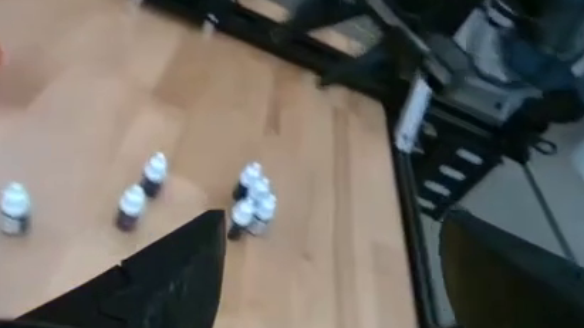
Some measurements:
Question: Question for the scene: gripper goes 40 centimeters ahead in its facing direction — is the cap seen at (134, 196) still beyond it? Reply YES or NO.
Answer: NO

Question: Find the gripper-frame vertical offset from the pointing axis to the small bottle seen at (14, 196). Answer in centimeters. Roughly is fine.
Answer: Go 9 centimeters down.

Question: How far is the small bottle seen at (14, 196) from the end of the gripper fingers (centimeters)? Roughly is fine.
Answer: About 30 centimeters.

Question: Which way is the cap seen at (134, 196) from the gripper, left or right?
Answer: The cap seen at (134, 196)? left.

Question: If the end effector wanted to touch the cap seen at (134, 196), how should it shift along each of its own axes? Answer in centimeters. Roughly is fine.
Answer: Go 14 centimeters left, 10 centimeters down and 24 centimeters forward.

